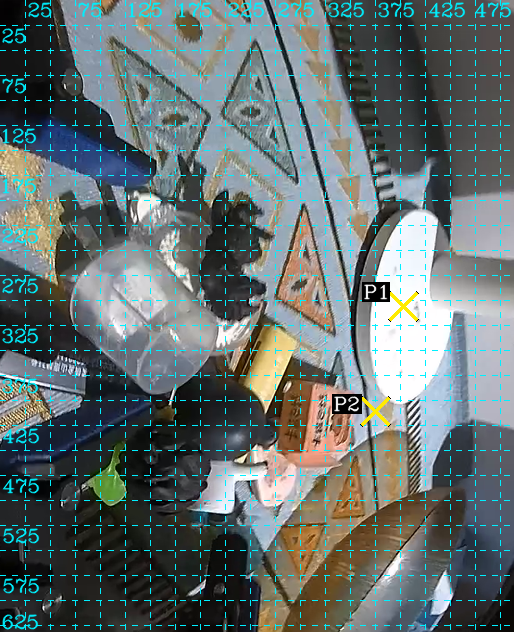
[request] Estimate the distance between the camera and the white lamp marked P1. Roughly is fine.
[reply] The white lamp marked P1 is at a depth of 273 millimetres.
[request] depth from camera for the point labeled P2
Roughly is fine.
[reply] The depth of the point labeled P2 is 298 millimetres.
